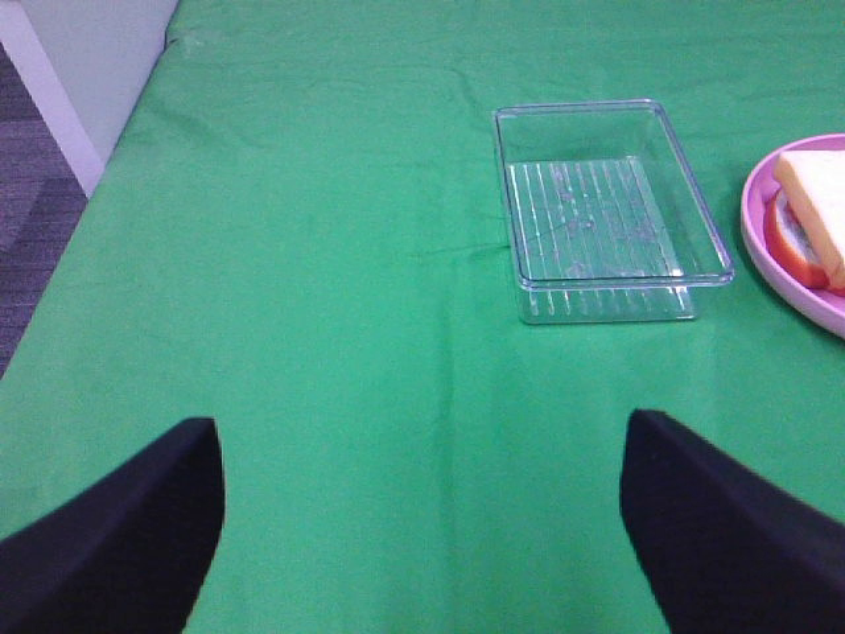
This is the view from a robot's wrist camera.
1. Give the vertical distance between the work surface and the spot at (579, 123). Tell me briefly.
Its height is 0.031 m.
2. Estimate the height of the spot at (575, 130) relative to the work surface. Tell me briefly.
It's 0.024 m up.
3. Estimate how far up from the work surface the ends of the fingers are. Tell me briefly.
The drop is 0.242 m.
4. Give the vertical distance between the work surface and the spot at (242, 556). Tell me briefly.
Its height is 0.000 m.
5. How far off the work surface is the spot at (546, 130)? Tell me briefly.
Its height is 0.026 m.
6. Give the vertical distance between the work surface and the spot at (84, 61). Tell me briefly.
It's 0.070 m up.
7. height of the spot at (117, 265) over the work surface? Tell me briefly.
Its height is 0.000 m.
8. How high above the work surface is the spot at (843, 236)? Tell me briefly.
Its height is 0.049 m.
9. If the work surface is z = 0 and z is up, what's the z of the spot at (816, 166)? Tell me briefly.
Its height is 0.052 m.
